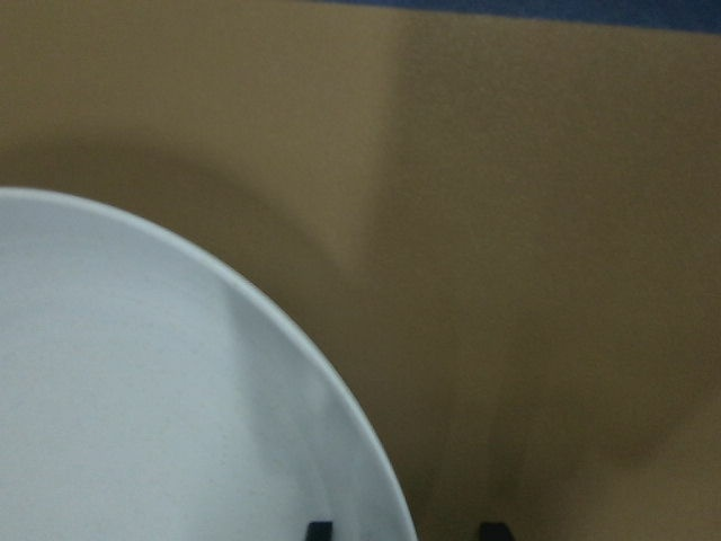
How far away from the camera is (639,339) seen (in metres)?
0.142

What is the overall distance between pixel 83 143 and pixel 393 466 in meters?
0.140

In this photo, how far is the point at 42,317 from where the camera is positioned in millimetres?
163

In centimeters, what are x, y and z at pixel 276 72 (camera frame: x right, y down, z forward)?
(-2.5, -5.7, 15.0)

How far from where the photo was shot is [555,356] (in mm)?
147

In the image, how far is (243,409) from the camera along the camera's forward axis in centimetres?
15.5

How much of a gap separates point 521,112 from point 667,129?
0.037m

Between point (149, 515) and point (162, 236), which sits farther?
point (149, 515)

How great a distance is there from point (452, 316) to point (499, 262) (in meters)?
0.020

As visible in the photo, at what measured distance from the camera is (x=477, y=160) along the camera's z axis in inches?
5.64

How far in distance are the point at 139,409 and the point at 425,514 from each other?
0.095 m

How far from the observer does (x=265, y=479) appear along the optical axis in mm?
157

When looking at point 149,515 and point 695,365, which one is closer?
point 695,365

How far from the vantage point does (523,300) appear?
0.480 ft

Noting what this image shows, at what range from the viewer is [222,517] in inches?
6.37

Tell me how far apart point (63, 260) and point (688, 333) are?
6.92 inches

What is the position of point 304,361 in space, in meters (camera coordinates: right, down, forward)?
(-0.015, 0.024, 0.135)

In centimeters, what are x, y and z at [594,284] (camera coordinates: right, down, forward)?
(6.3, 0.4, 14.2)

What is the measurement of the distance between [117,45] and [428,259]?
11.4 cm

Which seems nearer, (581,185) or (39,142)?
(581,185)

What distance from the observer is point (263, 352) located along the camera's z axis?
0.146m
